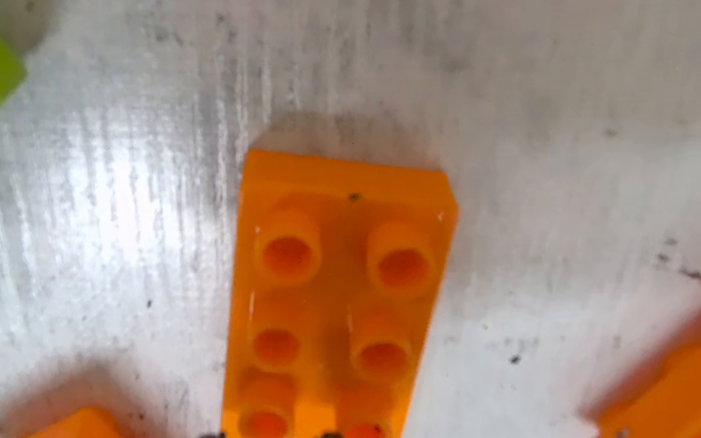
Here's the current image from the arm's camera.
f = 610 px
Question: Is the camera more than 0.2 metres away from the studs-up orange brick located at <339, 275>?
Answer: no

Question: In this image, which is closer: pixel <568, 219> or pixel <321, 39>?
Answer: pixel <321, 39>

Question: Need depth of pixel <287, 139> from the camera. I need it in metres.
Answer: 0.097 metres

Question: Now find how far pixel <401, 248> is from the studs-up orange brick located at <339, 275>. I need it in metres.
Answer: 0.012 metres

Question: Which is farther from the spot the photo was taken from, pixel <107, 115> or pixel <614, 266>?
Answer: pixel <614, 266>

